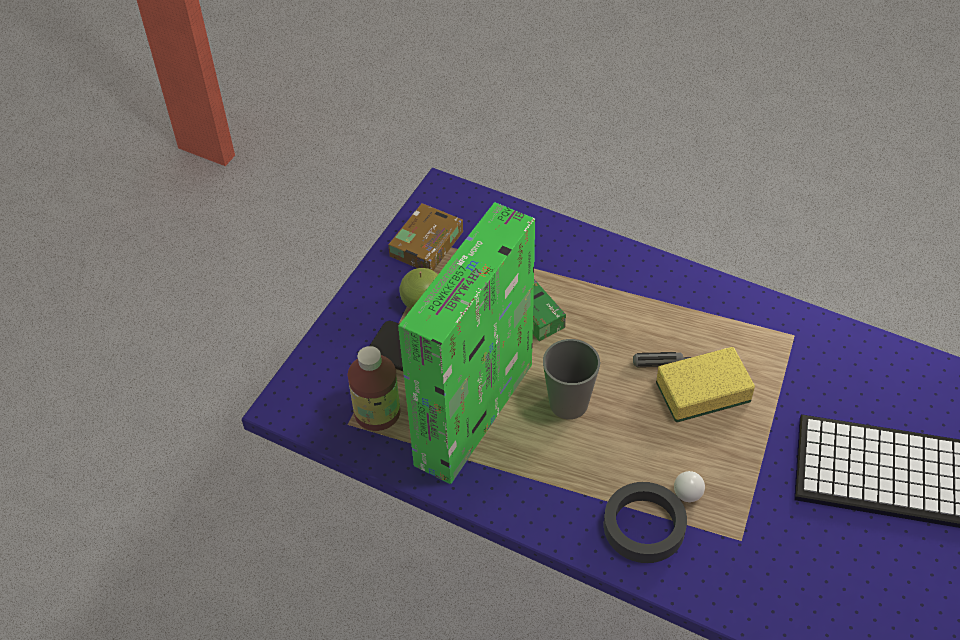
checking depth order, the ball at (689,486) or the box at (426,237) nearer the camera?
a) the box b) the ball
=> b
Distance of the screwdriver at (657,358) from the lens?
a) 0.9 m b) 1.8 m
=> b
If you measured from the camera, would the sponge at (704,384) or the spot at (127,42) be closer?
a) the spot at (127,42) b) the sponge at (704,384)
=> b
what depth is the spot at (581,406) at
a) 1.7 m b) 0.8 m
=> a
